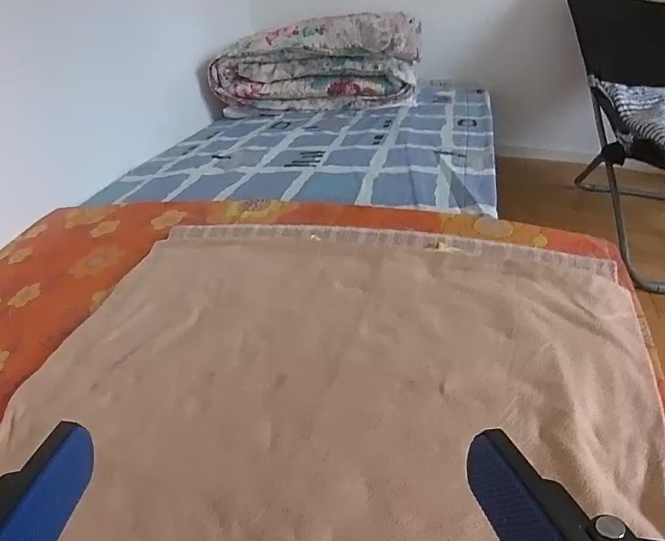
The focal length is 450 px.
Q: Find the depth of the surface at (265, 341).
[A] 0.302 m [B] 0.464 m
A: B
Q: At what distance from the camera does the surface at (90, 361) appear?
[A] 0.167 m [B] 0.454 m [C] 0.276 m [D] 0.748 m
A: B
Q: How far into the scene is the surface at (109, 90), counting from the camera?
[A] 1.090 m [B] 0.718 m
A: A
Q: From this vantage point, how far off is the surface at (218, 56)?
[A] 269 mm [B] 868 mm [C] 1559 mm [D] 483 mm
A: C
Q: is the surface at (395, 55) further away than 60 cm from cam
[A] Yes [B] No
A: A
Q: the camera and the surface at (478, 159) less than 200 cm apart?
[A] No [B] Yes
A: B
